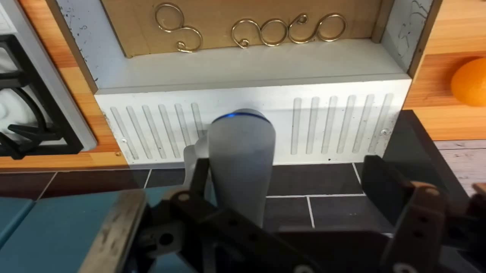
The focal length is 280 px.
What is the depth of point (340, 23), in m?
0.344
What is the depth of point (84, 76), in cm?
30.3
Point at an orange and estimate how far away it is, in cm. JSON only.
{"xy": [468, 82], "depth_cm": 24.5}
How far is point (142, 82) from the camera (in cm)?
32.4
